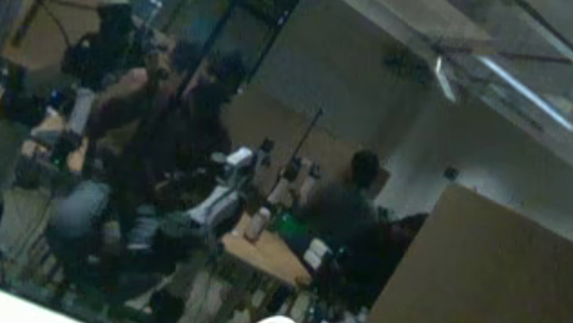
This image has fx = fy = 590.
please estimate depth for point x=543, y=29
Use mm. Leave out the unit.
2844
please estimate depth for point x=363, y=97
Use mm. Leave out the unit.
2150
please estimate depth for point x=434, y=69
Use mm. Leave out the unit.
2231
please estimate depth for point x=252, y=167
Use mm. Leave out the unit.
2054
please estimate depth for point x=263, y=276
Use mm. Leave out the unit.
2046
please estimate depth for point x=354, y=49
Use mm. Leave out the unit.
2154
